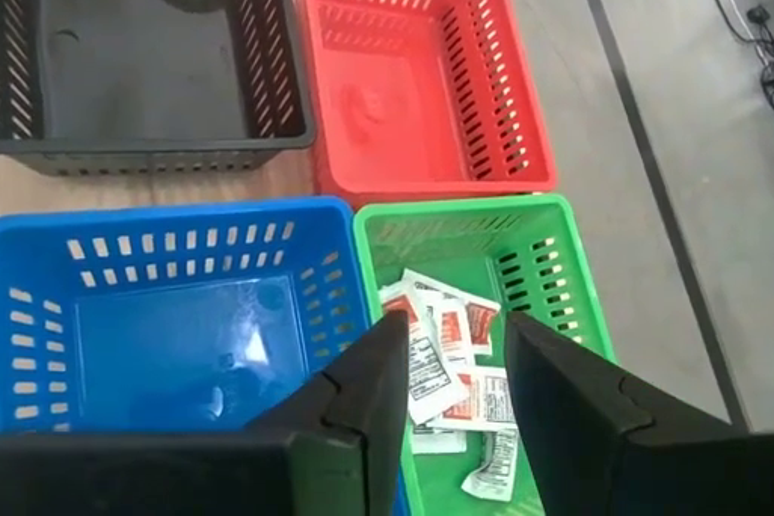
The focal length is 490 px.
the green bin at 531,252 approach-axis distance ahead of gripper	0.140 meters
lateral correction for the green bin at 531,252	Right by 0.052 meters
